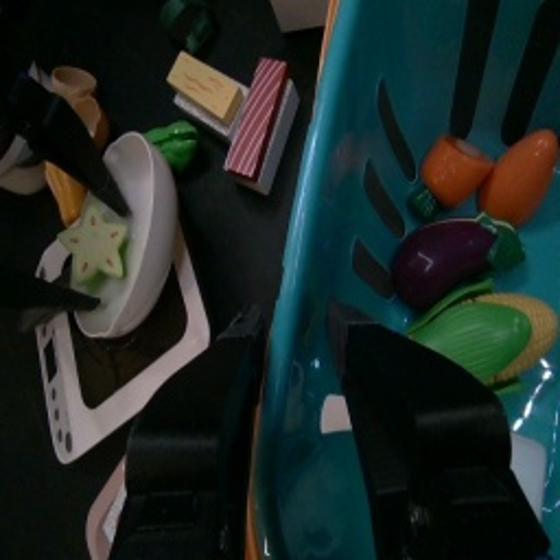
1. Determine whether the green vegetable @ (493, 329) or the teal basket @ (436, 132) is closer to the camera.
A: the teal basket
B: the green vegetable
B
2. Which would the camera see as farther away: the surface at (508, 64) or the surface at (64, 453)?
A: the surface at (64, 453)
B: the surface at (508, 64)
A
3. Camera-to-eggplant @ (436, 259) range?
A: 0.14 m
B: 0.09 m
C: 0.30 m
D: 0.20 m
D
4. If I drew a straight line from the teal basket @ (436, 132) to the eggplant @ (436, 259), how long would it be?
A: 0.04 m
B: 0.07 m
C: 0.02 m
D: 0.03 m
B
